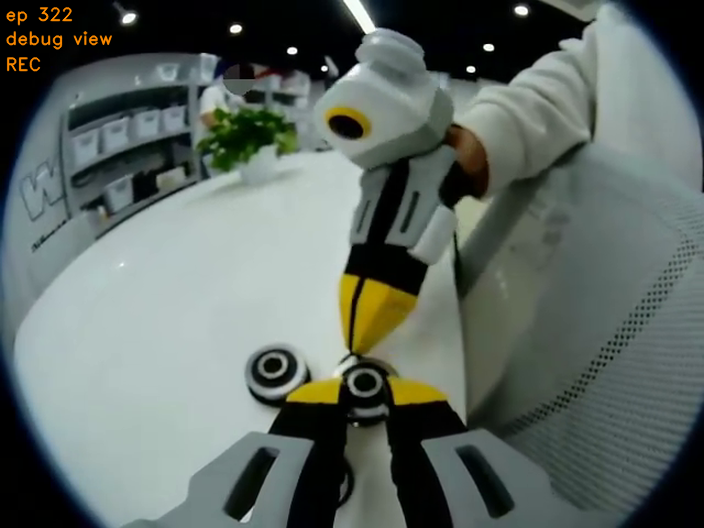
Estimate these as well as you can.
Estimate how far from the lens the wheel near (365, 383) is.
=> 125 millimetres
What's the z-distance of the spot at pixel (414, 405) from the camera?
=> 80 millimetres
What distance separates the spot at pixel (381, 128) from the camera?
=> 113 millimetres
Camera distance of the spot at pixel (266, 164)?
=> 703 millimetres
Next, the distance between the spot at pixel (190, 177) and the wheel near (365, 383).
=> 2655 millimetres
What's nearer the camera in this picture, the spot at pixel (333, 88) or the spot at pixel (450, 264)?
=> the spot at pixel (333, 88)
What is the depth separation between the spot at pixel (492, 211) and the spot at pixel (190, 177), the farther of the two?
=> 1571 millimetres
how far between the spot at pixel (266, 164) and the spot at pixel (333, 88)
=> 730 millimetres
